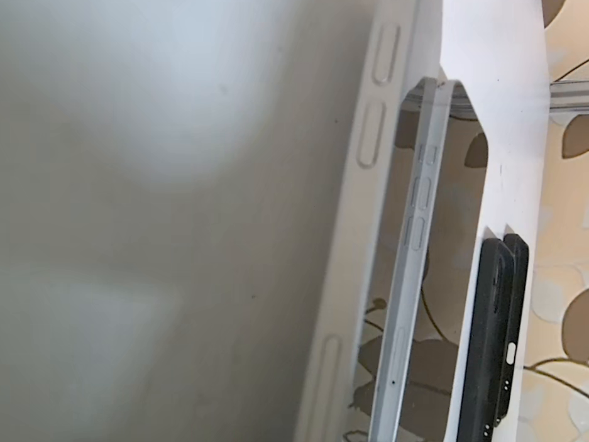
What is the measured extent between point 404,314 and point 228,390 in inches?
2.91

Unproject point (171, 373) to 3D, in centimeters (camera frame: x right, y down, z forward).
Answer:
(-2.0, 2.4, 7.4)

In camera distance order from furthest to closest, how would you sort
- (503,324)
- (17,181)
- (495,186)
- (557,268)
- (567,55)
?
(557,268)
(567,55)
(503,324)
(495,186)
(17,181)

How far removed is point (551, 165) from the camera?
62.0 cm

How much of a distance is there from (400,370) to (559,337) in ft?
1.869

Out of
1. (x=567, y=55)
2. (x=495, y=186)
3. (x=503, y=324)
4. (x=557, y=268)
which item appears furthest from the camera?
(x=557, y=268)

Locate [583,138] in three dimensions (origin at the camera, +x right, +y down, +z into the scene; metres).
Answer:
(0.458, -0.124, 0.601)

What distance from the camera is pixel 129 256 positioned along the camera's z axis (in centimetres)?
6.7

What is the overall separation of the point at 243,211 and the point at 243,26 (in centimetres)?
3.1

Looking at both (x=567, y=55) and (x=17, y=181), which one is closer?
(x=17, y=181)

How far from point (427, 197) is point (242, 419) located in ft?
0.308

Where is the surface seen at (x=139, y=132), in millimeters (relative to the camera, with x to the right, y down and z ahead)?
(-21, -12, 67)

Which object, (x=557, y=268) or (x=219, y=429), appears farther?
(x=557, y=268)

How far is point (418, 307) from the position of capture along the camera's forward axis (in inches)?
5.75

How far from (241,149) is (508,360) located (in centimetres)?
37.8

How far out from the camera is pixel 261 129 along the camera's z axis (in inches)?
3.38

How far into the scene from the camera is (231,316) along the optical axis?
0.084m

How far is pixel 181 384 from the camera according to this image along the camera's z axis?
75 mm

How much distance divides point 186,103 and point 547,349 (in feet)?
2.188

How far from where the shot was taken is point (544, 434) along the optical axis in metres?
0.550

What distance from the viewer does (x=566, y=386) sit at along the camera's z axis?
54.6 cm

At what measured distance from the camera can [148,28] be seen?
66 mm

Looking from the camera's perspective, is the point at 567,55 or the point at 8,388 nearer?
the point at 8,388
